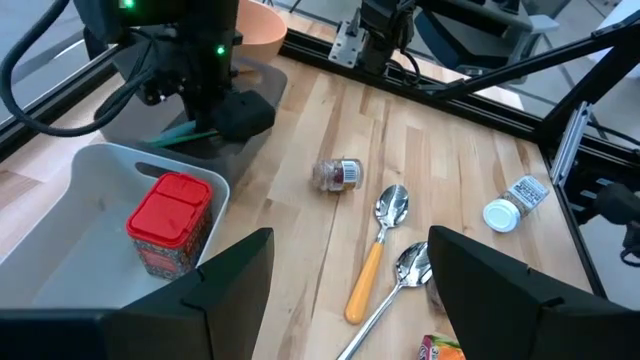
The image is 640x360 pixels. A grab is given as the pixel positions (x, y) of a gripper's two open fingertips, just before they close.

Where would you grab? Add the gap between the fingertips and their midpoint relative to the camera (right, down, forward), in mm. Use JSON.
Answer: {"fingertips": [[494, 192], [528, 223]], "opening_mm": 63, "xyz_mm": [279, 36, 477]}

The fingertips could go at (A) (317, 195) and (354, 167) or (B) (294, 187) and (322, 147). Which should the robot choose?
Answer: A

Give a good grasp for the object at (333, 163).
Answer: [[306, 175], [364, 187]]

